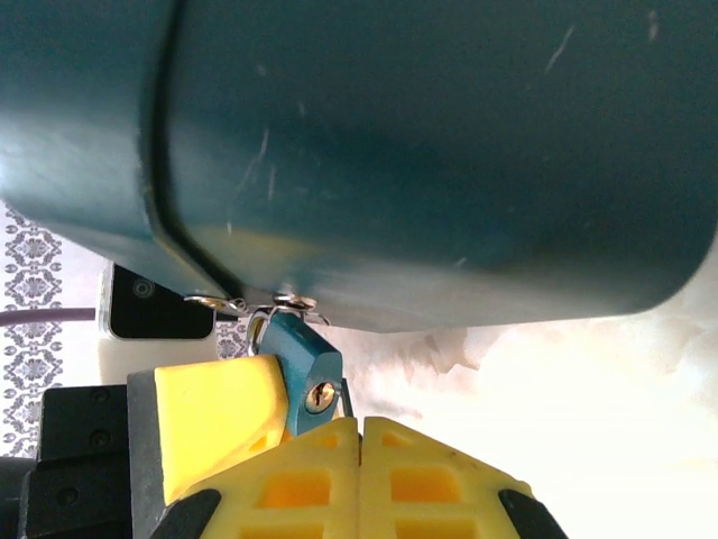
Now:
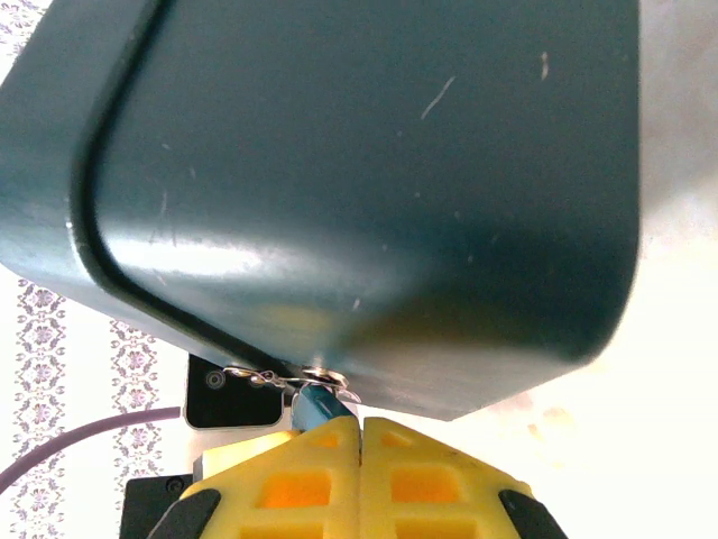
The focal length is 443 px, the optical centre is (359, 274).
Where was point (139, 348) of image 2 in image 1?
[41, 236]
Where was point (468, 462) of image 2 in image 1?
on the gripper
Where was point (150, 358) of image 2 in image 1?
[53, 248]
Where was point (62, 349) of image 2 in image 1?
out of view
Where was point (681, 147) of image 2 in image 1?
hidden
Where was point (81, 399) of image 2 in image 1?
out of view
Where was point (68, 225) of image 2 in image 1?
moved
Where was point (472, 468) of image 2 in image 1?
on the gripper
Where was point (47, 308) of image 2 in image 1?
out of view
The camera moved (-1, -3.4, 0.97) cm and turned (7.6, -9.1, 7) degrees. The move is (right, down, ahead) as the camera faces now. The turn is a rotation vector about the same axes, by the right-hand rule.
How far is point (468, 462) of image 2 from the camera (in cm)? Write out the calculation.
Same point in image 1: it moves with the camera, so can't triangulate
Depth by eye ≈ 7.1 cm
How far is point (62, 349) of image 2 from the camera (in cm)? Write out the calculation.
Same point in image 1: out of view, so can't triangulate
Depth by eye ≈ 68.7 cm
